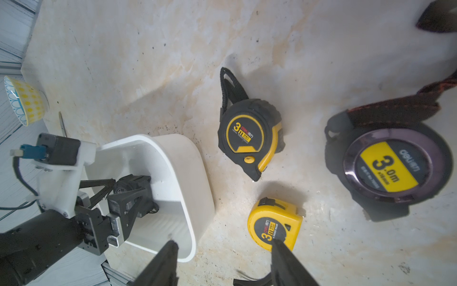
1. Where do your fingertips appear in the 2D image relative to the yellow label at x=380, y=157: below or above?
Below.
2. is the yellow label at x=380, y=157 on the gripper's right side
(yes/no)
Yes.
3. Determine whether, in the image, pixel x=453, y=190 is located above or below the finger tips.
Above.
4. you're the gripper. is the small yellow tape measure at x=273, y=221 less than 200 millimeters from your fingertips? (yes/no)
Yes.
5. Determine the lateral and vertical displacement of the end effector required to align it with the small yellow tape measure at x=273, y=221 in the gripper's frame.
51 millimeters to the right and 52 millimeters down.
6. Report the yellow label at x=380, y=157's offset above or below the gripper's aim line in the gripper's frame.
37 millimeters up.
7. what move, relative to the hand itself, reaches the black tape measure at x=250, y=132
22 millimeters to the right, 36 millimeters up and 79 millimeters forward.
